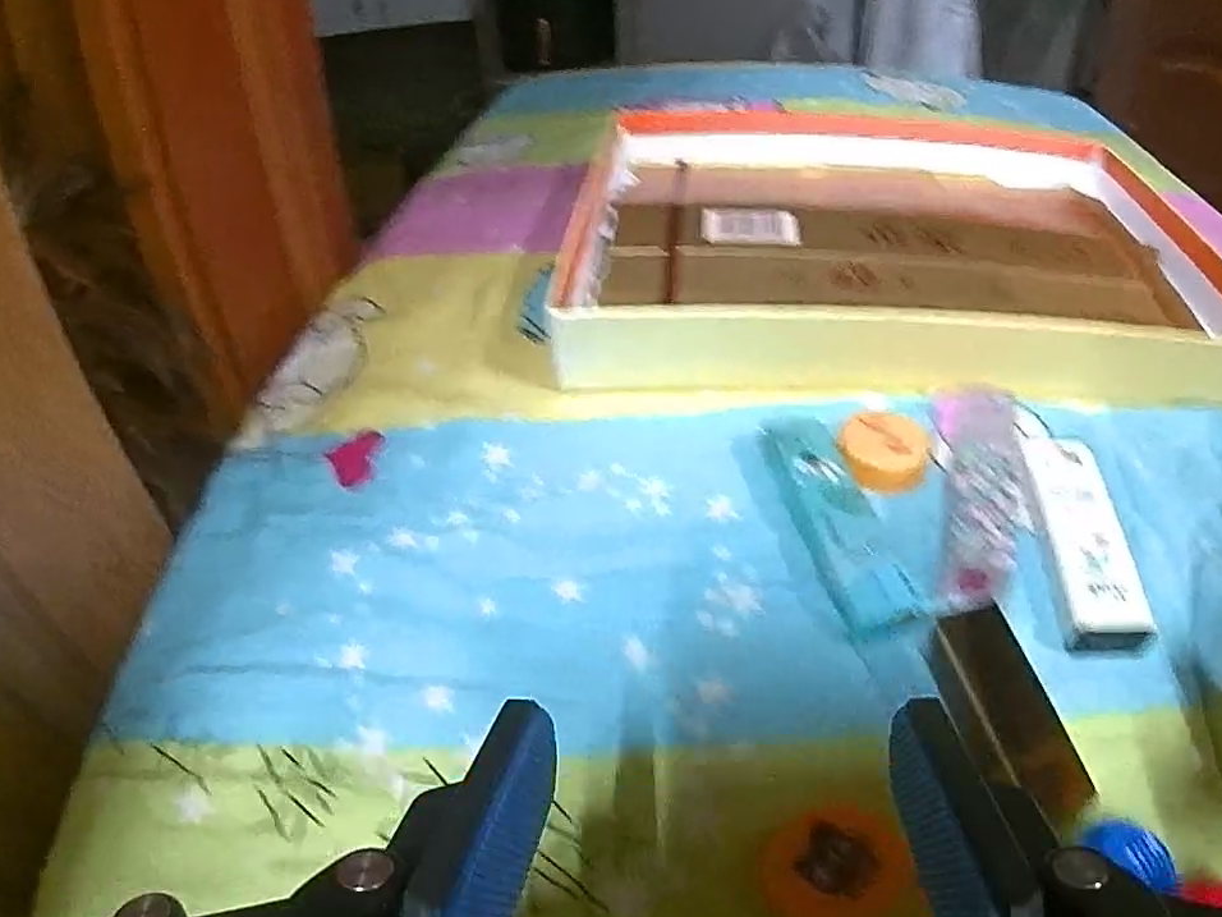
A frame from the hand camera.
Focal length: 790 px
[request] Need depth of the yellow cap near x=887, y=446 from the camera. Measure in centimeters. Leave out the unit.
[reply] 24.2
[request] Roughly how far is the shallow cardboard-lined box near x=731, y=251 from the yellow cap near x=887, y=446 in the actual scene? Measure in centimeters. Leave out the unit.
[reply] 13.9
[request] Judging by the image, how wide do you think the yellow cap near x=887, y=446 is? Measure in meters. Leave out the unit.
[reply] 0.028
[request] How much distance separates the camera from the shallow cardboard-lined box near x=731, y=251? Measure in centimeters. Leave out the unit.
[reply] 33.2
